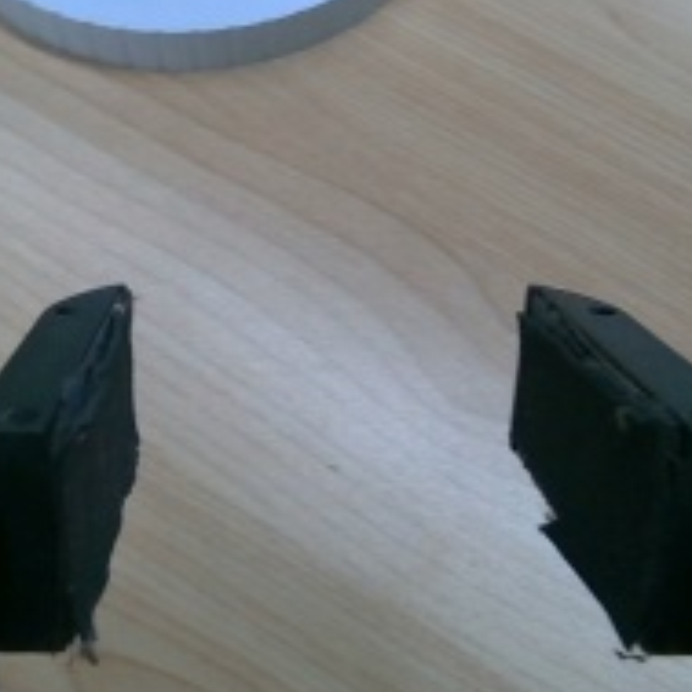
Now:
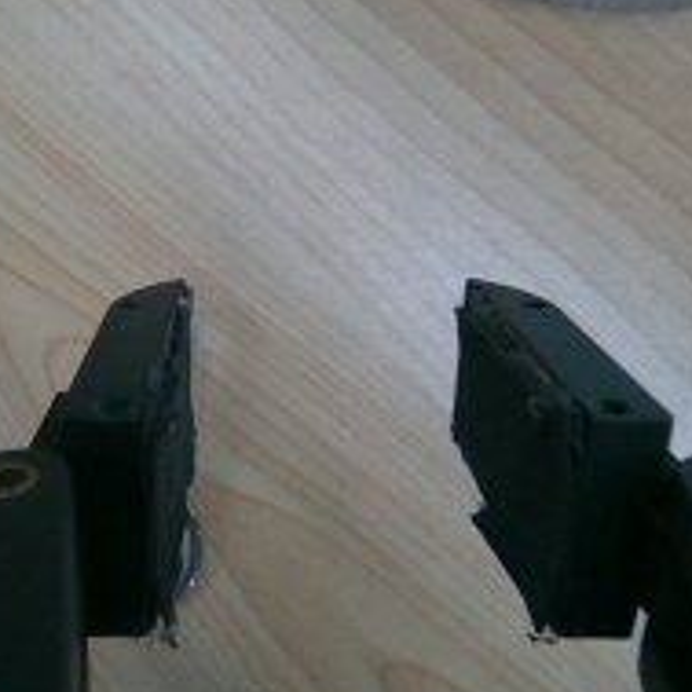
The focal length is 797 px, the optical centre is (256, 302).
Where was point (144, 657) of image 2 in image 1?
out of view
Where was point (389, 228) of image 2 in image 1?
[46, 270]
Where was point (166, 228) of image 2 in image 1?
out of view
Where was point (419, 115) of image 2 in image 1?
[64, 175]
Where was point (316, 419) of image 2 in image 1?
out of view
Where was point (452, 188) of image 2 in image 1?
[97, 228]
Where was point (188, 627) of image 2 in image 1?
out of view
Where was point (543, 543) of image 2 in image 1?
on the gripper
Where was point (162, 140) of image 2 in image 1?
out of view
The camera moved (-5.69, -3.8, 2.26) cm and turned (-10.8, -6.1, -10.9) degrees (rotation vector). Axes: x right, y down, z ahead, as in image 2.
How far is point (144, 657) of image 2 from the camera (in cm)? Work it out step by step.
In image 1: out of view, so can't triangulate
Depth ≈ 16.2 cm
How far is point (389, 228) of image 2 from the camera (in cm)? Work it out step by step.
In image 1: (46, 270)
Lens distortion: small
Without the rotation = (46, 270) rotated by (10.8, 6.1, 10.9) degrees = (154, 88)
Shift in x = 154 - 389 = -235 px
Pixels from centre = 154 - 256 = -102 px
Depth = (focal length * move right - pixels from centre * move ahead) / shift = (797 * (-5.69) - (-102) * 2.26) / (-235) = (-4534.93 - (-230.52)) / (-235) = -4304.41 / (-235) = 18.3 cm
